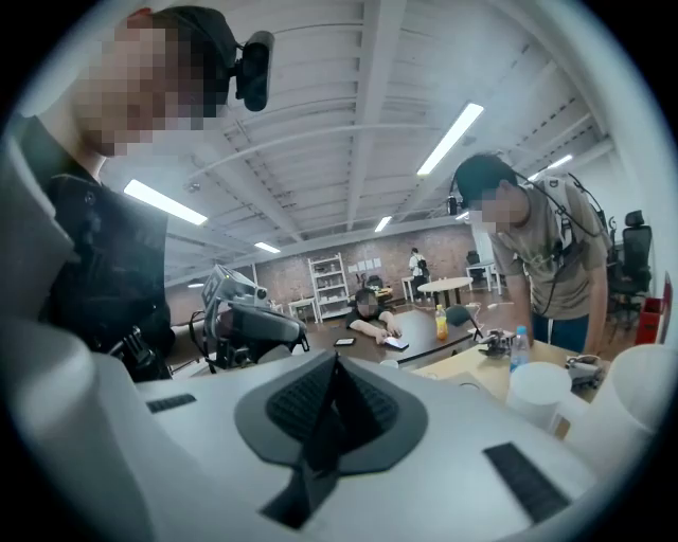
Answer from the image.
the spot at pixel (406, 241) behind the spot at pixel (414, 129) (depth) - 10.1ft
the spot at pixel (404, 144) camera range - 6.7ft
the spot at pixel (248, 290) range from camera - 0.8ft
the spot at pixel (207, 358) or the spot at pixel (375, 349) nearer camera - The spot at pixel (207, 358)
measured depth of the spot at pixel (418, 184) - 10.8ft
